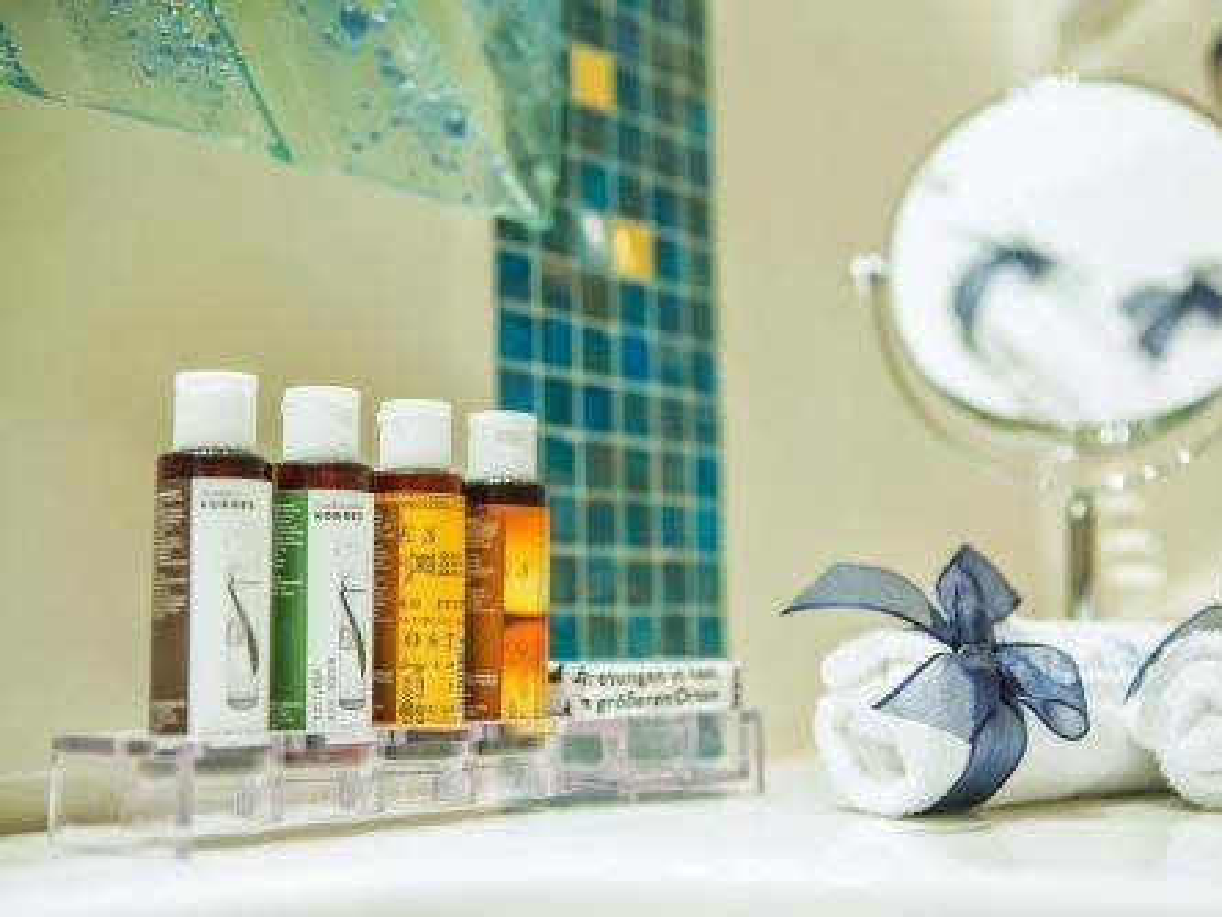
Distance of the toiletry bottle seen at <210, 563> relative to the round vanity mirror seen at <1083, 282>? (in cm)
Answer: 54.0 cm
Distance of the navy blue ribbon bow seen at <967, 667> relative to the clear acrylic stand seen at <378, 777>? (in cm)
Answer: 19.2 cm
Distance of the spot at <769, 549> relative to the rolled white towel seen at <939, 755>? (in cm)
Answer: 32.6 cm
